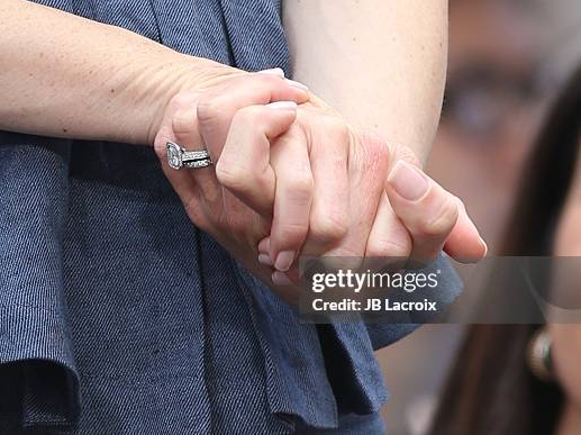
[INFO] the diamond engagement ring at pixel (187,157) depth value (inches): 31.7
